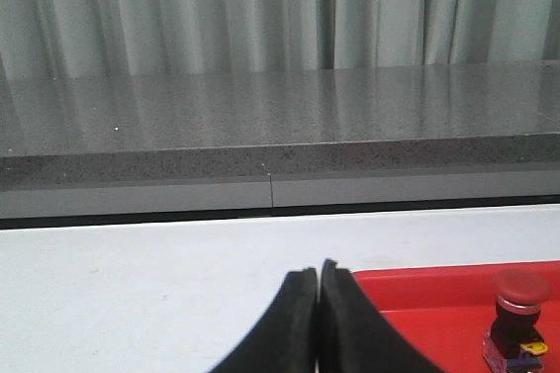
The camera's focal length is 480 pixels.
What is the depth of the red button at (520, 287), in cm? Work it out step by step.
True size: about 3.5 cm
Endpoints: (496, 287), (549, 287)
Apparent size = 549 - 496 = 53 px
Distance = focal length * true size / apparent size = 480 * 3.5 / 53 = 31.7 cm
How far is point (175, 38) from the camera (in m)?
1.163
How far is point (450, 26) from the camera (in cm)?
119.6
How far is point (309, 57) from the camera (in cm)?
120.3
